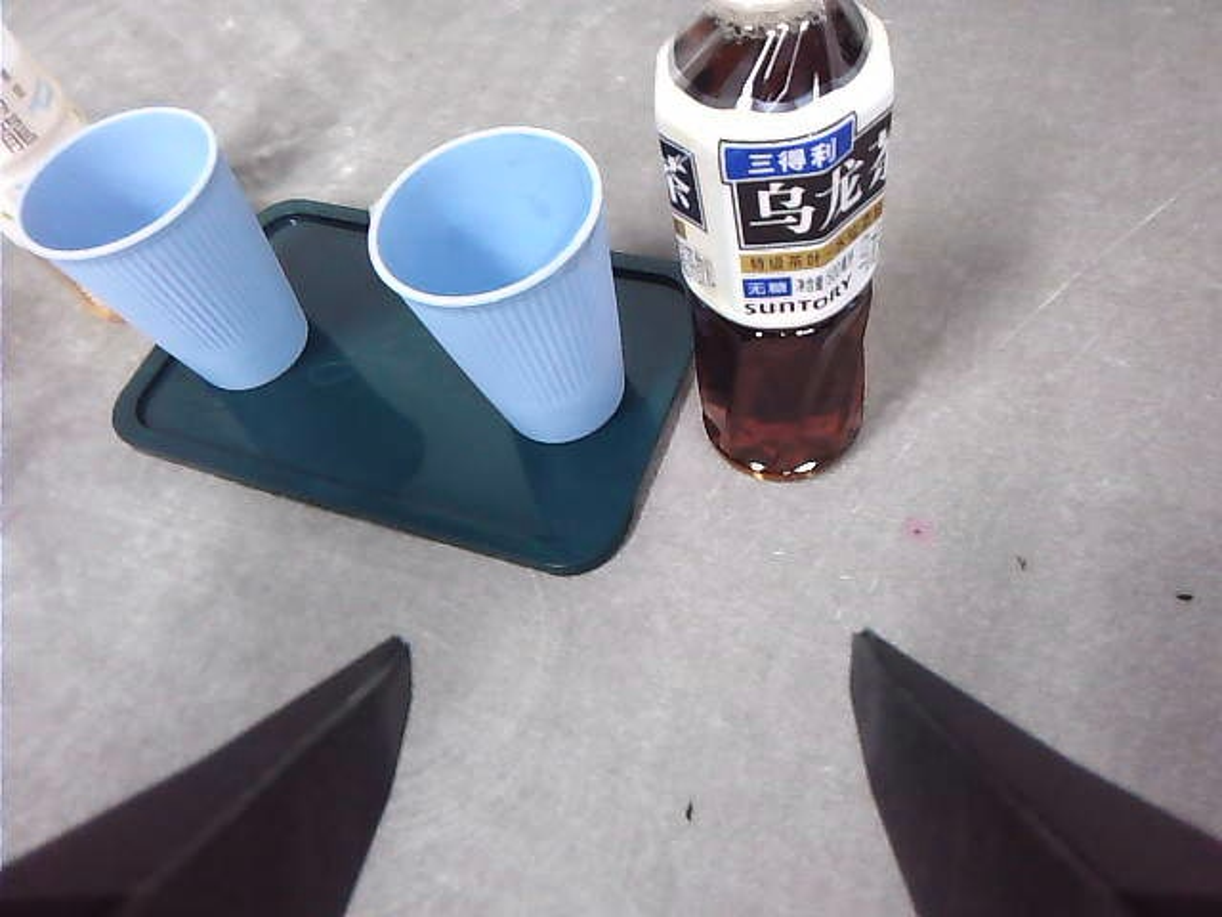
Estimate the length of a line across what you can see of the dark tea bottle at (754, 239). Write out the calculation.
Physical span ≈ 5.6 cm
Edges: (676, 239), (879, 239)
Span in pixels = 879 - 676 = 203 px
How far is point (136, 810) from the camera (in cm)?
7.8
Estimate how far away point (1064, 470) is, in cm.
32.2
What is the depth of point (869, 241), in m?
0.240
